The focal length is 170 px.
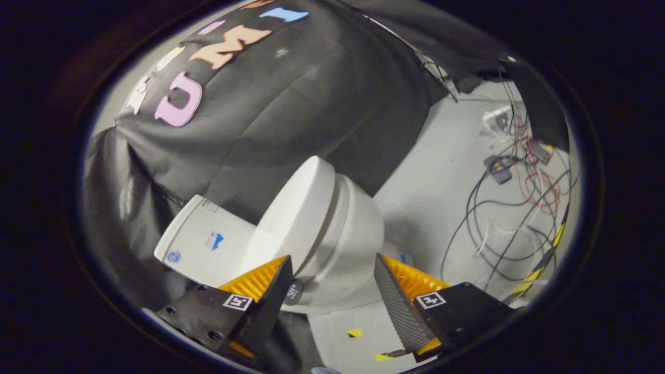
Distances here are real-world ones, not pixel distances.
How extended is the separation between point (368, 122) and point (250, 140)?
0.506 metres

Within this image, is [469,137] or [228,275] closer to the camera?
[228,275]

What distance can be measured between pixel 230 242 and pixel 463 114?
44.44 inches

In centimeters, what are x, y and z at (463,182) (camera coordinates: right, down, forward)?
(40.7, -4.3, 43.5)

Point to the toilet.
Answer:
(343, 244)

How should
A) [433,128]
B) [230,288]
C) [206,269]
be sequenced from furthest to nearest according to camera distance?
[433,128]
[206,269]
[230,288]

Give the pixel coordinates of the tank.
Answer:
(203, 244)

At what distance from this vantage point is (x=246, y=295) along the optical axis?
75mm

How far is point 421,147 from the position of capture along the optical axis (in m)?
0.676

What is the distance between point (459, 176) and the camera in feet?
1.505

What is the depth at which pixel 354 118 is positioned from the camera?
64.4 centimetres

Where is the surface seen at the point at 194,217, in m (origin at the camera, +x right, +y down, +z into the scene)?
(-0.462, 0.088, 0.408)

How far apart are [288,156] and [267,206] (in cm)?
29.4

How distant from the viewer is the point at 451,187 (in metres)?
0.464

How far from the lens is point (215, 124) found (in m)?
0.543

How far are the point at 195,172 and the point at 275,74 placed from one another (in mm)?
630

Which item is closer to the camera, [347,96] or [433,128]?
[347,96]

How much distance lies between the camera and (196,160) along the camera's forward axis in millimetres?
590

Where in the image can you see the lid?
(293, 213)

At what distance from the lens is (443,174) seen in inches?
20.43
